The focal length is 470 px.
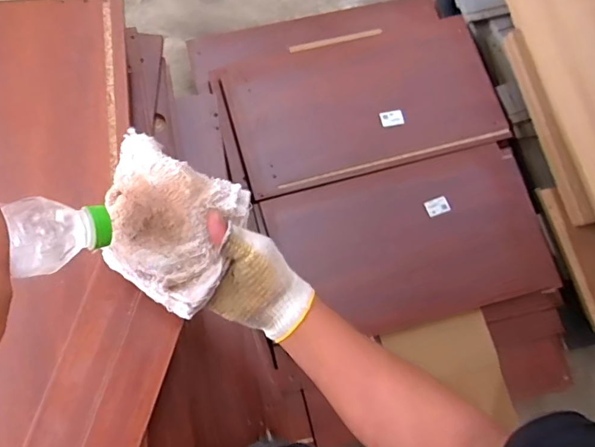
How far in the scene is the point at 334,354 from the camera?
45.6 centimetres

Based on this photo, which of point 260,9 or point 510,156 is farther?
point 260,9

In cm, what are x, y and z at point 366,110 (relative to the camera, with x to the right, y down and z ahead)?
(18.6, -32.6, 140.2)

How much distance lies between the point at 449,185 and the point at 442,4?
617 mm

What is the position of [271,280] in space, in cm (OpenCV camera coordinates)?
(-2.7, 5.3, 43.9)

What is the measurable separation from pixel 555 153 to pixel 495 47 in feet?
1.191

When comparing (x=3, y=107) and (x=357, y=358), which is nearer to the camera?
(x=357, y=358)

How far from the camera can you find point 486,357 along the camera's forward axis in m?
1.362

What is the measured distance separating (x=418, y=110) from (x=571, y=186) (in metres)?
0.435

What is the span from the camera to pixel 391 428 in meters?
0.443

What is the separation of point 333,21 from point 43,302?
1206 mm

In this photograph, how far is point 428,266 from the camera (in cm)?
136.4

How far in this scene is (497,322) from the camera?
4.397 ft

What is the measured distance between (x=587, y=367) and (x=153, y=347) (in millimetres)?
1421

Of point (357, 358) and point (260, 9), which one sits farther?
point (260, 9)

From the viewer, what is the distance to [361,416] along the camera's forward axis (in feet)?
1.484

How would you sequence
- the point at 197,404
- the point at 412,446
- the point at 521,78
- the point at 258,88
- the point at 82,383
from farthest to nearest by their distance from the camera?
the point at 521,78
the point at 258,88
the point at 197,404
the point at 82,383
the point at 412,446

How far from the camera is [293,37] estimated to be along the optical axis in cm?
138.0

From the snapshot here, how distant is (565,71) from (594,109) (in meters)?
0.122

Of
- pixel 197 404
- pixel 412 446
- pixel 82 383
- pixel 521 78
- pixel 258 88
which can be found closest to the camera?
pixel 412 446

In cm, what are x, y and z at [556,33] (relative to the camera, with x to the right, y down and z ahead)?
(67.1, -50.3, 137.2)

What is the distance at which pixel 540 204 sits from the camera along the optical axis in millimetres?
1417

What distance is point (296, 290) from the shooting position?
46.2 centimetres
